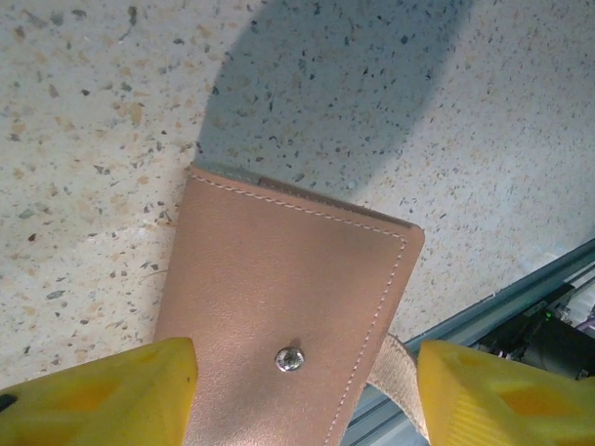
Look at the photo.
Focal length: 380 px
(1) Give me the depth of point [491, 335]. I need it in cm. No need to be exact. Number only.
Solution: 37
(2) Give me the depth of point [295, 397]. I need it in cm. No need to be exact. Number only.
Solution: 13
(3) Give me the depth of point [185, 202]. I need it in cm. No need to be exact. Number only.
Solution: 11
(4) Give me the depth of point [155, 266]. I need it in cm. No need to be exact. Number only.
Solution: 13
